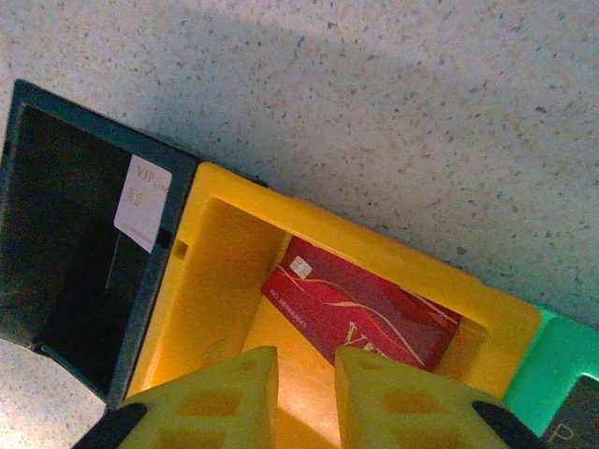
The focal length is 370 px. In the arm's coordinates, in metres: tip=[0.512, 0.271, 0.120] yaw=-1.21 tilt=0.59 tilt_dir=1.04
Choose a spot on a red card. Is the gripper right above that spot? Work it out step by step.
Red card: at (340, 304)
Going straight down, the gripper lands at: (378, 297)
Offset right in the image ≈ -0.020 m
Offset up in the image ≈ -0.004 m
Image right, in the arm's axes = (cos(yaw), sin(yaw)) = (cos(-1.21), sin(-1.21)) = (0.353, -0.936)
Image up, in the arm's axes = (-sin(yaw), cos(yaw)) = (0.936, 0.353)
Move = offset right × image right + offset up × image up = -0.020 × (0.353, -0.936) + (-0.004) × (0.936, 0.353) = (-0.011, 0.017) m
Goal = tip + move = (0.512, 0.271) + (-0.011, 0.017) = (0.501, 0.288) m
Distance to move = √((-0.011)² + 0.017²) = 0.02025 m
Lined up (within 0.02 m)? 0.02025 ≥ 0.02, so no
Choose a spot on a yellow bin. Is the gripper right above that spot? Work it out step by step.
Yellow bin: at (212, 313)
Going straight down, the gripper lands at: (378, 297)
Offset right in the image ≈ -0.072 m
Offset up in the image ≈ -0.006 m
Image right, in the arm's axes = (cos(yaw), sin(yaw)) = (cos(-1.21), sin(-1.21)) = (0.353, -0.936)
Image up, in the arm's axes = (-sin(yaw), cos(yaw)) = (0.936, 0.353)
Move = offset right × image right + offset up × image up = -0.072 × (0.353, -0.936) + (-0.006) × (0.936, 0.353) = (-0.031, 0.065) m
Goal = tip + move = (0.512, 0.271) + (-0.031, 0.065) = (0.481, 0.336) m
Distance to move = √((-0.031)² + 0.065²) = 0.072 m
Lined up (within 0.02 m)? 0.072 ≥ 0.02, so no
